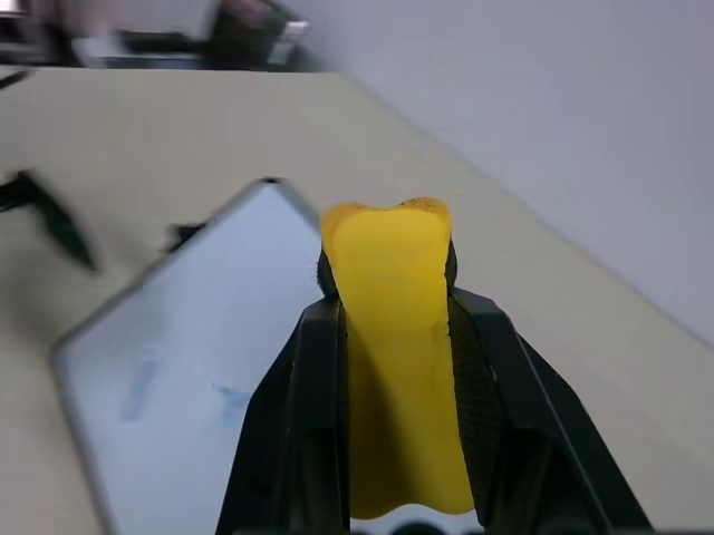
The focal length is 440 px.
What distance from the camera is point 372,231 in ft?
0.305

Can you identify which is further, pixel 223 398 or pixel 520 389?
pixel 223 398

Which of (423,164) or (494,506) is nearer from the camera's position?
(494,506)

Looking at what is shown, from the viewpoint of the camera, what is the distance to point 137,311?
305 mm

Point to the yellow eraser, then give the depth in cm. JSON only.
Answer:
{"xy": [396, 357], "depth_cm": 8.6}

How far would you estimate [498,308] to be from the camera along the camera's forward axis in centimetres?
8.1

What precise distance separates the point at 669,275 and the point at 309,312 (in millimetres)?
557

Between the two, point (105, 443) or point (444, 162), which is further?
point (444, 162)

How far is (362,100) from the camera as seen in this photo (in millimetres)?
802

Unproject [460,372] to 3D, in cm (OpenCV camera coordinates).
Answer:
(2.0, 2.0, 8.2)

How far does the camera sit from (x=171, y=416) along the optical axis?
267mm

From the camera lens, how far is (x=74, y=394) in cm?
29.2

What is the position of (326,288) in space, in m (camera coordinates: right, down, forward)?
(-0.006, 0.005, 0.099)

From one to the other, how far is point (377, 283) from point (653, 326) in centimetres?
55.0

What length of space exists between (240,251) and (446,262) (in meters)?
0.226

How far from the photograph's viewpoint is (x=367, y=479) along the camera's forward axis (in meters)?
0.083

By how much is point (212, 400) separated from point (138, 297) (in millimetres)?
100

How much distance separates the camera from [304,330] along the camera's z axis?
7.7 cm
